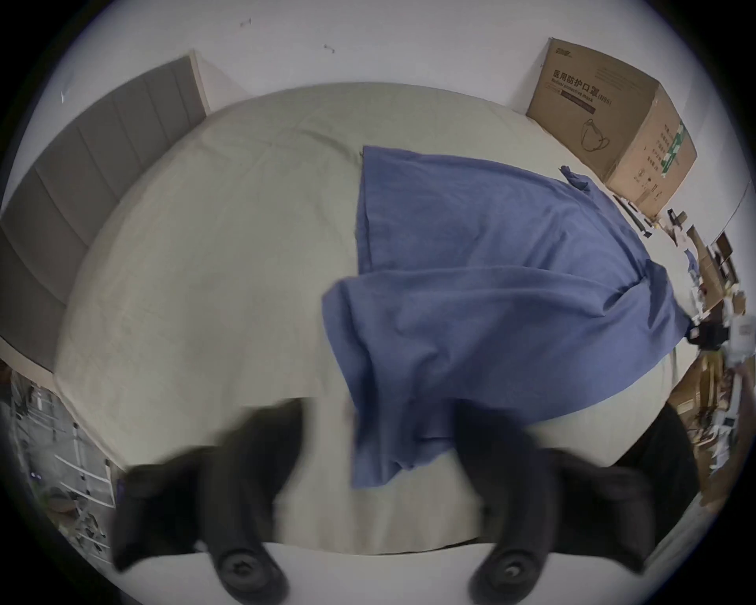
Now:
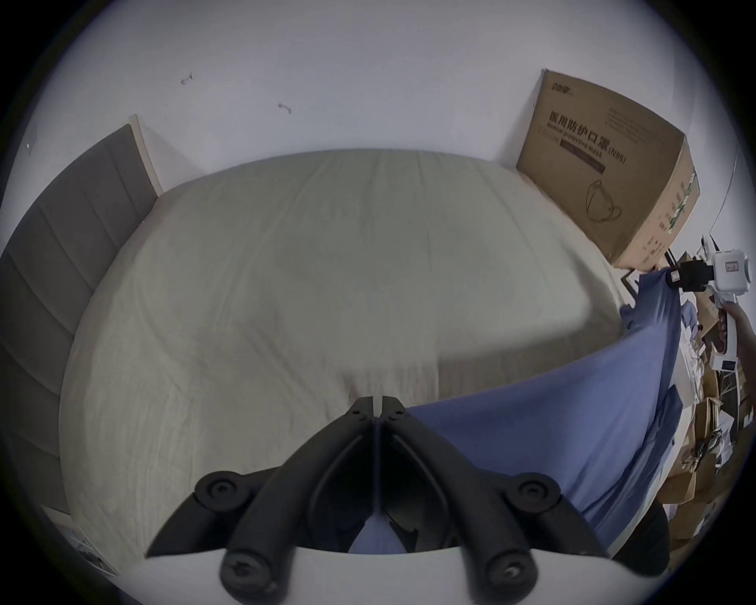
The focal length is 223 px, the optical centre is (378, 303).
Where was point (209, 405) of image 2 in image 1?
[272, 162]
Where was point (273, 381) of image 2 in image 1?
[327, 148]
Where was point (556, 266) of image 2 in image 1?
[542, 154]
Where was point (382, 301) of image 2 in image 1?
[405, 129]
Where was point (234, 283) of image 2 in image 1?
[299, 123]
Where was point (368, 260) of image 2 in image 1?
[396, 118]
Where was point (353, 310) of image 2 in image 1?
[386, 130]
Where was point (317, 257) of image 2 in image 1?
[361, 115]
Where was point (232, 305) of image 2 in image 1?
[298, 130]
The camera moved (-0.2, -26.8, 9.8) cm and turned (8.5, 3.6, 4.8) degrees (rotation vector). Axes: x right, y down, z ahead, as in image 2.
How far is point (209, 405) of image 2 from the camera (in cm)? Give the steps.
In image 1: (272, 162)
Lens distortion: too large to triangulate
Depth ≈ 18.5 cm
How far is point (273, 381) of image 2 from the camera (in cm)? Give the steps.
In image 1: (327, 148)
Lens distortion: too large to triangulate
Depth ≈ 21.1 cm
